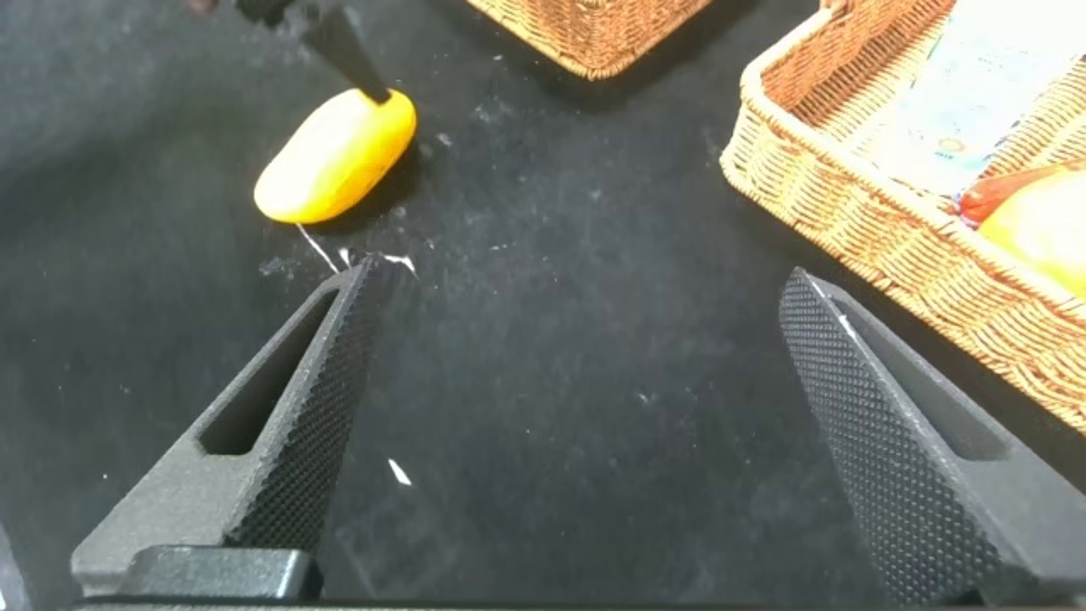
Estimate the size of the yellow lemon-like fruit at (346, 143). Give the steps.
Physical span ≈ 11.0 cm
Opposite edges: (278, 219), (395, 91)
Apparent span = sqrt((395 - 278)^2 + (219 - 91)^2) = 173 px
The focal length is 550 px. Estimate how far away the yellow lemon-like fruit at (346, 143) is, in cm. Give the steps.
Distance from the camera = focal length * physical span / apparent span = 550 * 11.0 / 173 = 35.0 cm
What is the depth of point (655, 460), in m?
0.28
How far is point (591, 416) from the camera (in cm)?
29.9
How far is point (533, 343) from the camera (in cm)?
32.2
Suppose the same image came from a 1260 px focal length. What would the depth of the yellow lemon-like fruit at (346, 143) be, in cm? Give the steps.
Distance from the camera = focal length * physical span / apparent span = 1260 * 11.0 / 173 = 80.1 cm
